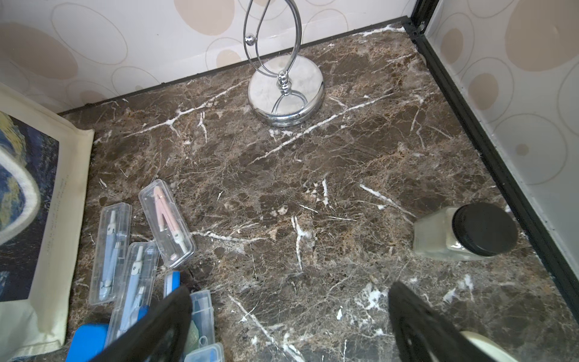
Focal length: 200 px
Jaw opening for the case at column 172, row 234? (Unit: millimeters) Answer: 50
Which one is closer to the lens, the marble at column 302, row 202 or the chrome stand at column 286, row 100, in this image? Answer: marble
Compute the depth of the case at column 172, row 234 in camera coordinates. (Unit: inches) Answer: 12.2
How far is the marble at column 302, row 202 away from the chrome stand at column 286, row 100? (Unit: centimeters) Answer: 17.4
